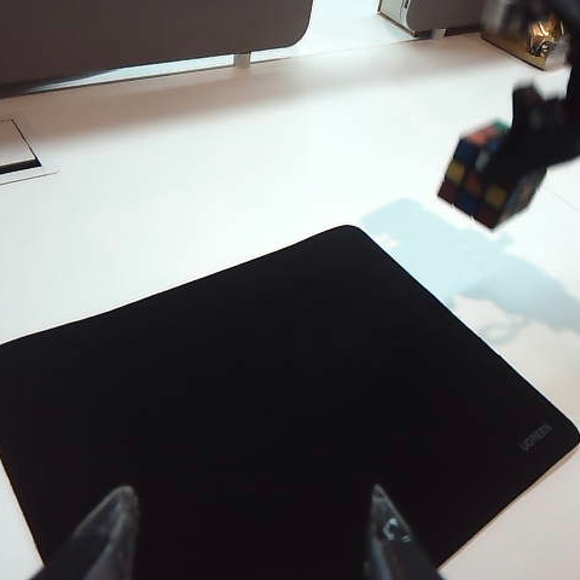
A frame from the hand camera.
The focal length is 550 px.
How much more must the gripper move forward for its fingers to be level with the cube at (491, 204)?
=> 0.34 metres from the fingertips.
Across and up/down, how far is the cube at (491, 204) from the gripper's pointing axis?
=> Go 0.15 metres to the right and 0.07 metres down.
